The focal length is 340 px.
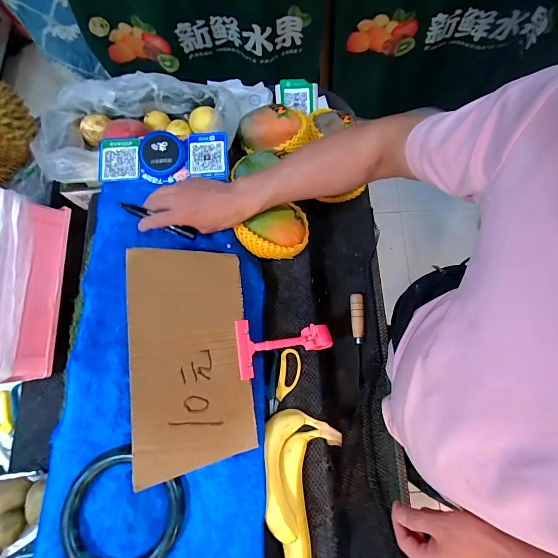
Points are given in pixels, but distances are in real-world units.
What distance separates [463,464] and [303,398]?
28.3cm

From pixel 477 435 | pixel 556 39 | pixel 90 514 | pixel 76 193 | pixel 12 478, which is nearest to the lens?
pixel 477 435

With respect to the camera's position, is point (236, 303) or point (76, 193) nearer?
point (236, 303)

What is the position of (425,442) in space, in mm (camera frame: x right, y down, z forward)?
(176, 194, 396)

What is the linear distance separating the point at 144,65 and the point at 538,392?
6.269ft

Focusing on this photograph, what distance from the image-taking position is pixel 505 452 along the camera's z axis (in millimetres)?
278

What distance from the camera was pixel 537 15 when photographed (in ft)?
3.77

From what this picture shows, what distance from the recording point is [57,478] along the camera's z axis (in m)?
0.51

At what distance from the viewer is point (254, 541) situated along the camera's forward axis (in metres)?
0.47

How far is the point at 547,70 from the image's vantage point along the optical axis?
0.773 ft

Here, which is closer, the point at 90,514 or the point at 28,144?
the point at 90,514

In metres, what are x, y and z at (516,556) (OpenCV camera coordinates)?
(0.264, 0.306, 0.366)

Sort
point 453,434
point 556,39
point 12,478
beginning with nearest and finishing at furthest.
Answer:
point 453,434 < point 12,478 < point 556,39

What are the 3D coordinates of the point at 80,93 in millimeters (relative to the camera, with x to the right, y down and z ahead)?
(-380, -364, 683)

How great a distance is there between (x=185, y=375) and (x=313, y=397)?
0.23m

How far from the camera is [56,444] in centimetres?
52.0

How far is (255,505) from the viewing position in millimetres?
482

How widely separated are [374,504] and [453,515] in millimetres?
217

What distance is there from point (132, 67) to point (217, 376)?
5.518 ft

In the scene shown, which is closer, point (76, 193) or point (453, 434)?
point (453, 434)

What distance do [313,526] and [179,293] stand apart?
0.41 m

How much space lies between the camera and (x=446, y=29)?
1.20 metres

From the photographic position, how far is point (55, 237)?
65.1cm
